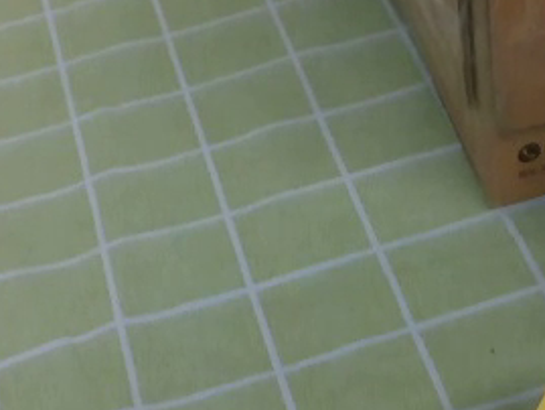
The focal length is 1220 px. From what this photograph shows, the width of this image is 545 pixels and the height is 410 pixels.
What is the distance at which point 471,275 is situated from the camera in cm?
43.4

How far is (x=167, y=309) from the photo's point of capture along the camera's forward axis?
0.45 meters

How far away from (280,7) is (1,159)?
0.14 meters

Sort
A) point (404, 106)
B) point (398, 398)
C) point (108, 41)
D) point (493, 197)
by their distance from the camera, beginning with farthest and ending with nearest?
point (108, 41) → point (404, 106) → point (493, 197) → point (398, 398)

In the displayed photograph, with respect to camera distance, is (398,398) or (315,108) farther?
(315,108)

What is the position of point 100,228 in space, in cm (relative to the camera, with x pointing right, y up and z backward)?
(-6.7, -0.9, -48.3)

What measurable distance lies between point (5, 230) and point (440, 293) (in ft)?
0.58

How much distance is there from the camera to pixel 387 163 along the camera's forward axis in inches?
19.04

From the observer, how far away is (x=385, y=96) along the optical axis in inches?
20.15

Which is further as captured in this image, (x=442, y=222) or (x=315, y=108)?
(x=315, y=108)

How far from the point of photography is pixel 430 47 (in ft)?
1.58

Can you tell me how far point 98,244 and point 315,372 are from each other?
0.363 ft

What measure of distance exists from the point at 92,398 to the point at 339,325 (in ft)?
0.29

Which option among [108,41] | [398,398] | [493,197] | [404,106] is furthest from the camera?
[108,41]

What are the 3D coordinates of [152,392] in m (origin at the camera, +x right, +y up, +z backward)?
(-0.041, -0.065, -0.421)

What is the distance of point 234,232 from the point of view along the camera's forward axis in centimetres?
47.0

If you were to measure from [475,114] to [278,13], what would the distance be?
161mm

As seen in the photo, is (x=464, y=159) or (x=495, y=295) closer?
(x=495, y=295)

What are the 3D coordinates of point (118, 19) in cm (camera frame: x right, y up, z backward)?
(-7.0, 8.5, -58.0)

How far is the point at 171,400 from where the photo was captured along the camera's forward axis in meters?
0.42

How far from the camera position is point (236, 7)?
573 mm

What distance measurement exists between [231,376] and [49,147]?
0.504ft

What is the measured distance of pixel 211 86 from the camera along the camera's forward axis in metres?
0.54
